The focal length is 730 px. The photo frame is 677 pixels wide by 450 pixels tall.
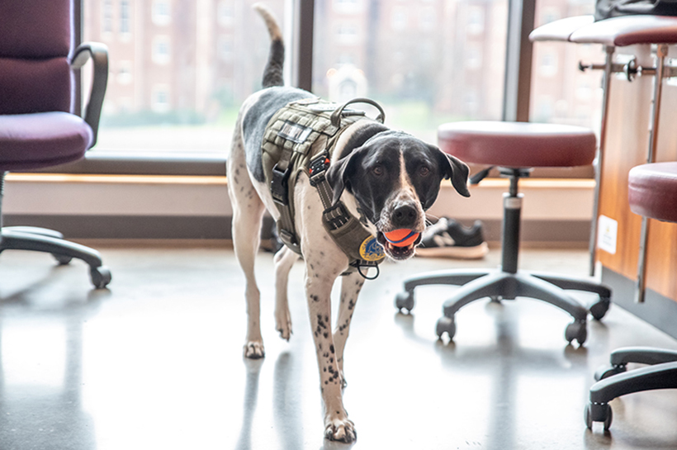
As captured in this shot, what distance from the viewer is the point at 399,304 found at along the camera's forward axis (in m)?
2.57

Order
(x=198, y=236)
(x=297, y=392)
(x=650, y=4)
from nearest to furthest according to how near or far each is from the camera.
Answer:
(x=297, y=392) → (x=650, y=4) → (x=198, y=236)

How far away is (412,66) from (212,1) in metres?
1.02

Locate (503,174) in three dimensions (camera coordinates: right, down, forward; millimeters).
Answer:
(559, -171, 2467)

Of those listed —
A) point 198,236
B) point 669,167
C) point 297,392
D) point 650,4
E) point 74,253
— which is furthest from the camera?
point 198,236

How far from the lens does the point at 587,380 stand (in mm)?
2033

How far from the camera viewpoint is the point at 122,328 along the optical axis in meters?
2.33

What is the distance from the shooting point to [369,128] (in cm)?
160

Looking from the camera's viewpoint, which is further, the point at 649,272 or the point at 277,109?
the point at 649,272

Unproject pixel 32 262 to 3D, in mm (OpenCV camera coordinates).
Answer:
(-1282, 156, 3049)

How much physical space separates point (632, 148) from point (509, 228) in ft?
1.74

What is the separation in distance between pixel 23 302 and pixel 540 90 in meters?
2.57

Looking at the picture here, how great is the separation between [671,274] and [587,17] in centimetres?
93

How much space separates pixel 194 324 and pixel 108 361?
0.38m

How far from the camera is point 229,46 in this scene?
3520 millimetres

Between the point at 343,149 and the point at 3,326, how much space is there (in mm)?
1370

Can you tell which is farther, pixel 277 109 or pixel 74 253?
pixel 74 253

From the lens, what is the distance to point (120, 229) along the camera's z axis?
11.3ft

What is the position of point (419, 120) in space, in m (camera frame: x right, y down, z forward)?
(0.41, -0.53, 3.69)

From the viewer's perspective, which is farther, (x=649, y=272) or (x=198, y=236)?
(x=198, y=236)

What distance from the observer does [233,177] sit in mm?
2094

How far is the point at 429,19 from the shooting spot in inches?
141

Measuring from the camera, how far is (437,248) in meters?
3.33
